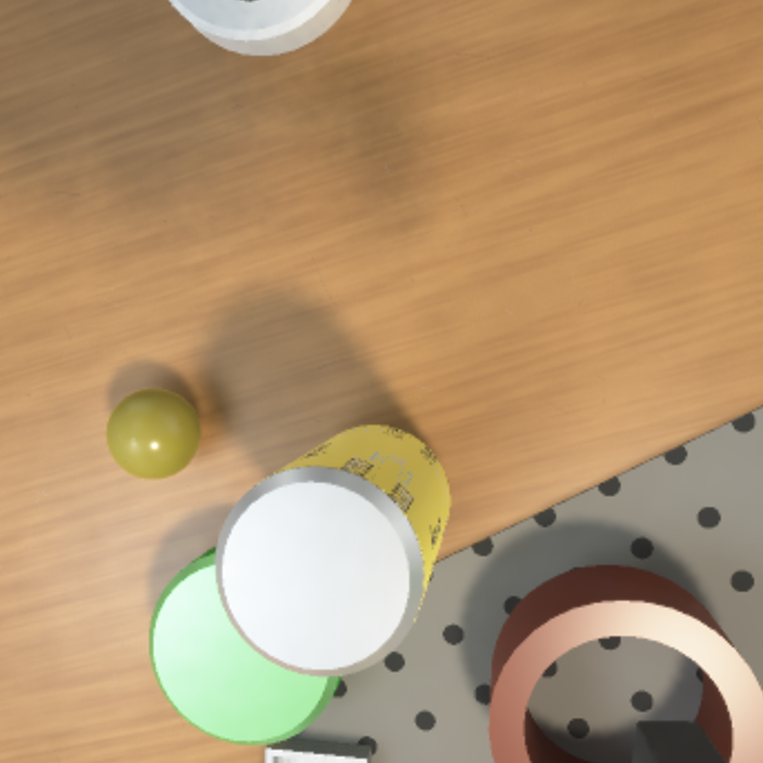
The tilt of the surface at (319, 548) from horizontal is 0°.
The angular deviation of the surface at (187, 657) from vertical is 90°.
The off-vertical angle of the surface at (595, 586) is 0°.
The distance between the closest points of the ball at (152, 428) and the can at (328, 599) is 4.7cm.
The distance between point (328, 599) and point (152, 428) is 13.1cm.
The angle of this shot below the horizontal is 81°.
